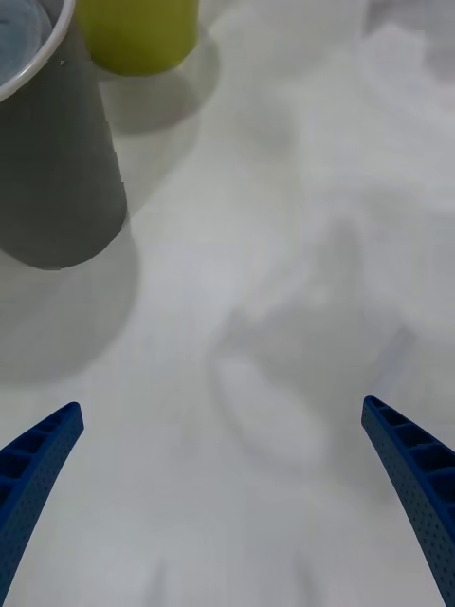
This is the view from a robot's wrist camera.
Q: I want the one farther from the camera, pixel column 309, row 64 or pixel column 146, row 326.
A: pixel column 309, row 64
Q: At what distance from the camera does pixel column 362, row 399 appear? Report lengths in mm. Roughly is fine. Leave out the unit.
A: 368
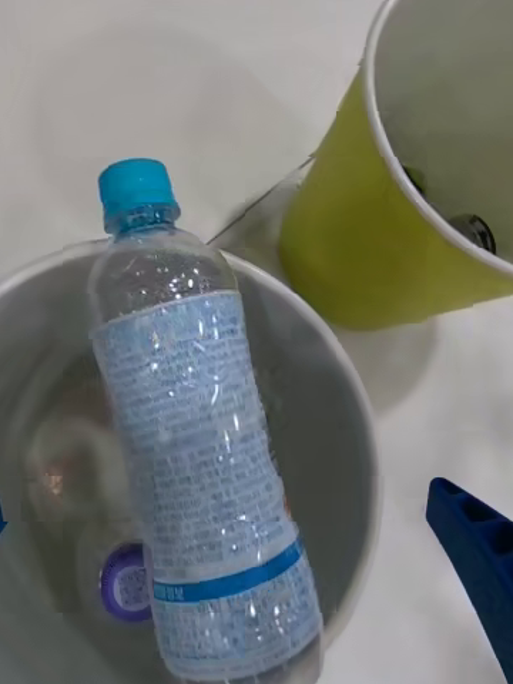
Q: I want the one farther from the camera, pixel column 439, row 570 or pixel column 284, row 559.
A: pixel column 439, row 570
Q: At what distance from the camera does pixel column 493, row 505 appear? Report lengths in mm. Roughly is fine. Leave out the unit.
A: 521
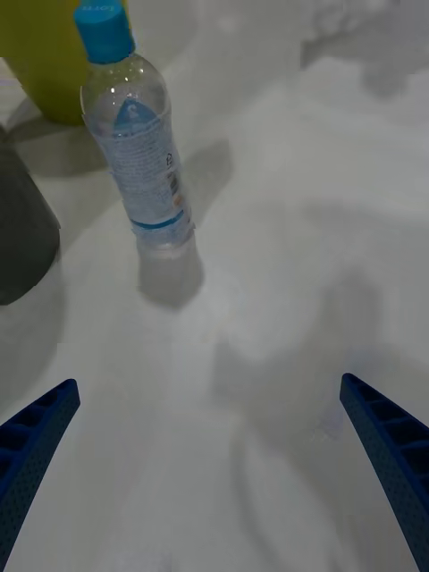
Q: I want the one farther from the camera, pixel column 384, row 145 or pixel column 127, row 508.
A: pixel column 384, row 145
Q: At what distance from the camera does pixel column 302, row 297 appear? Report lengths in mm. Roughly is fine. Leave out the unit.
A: 337
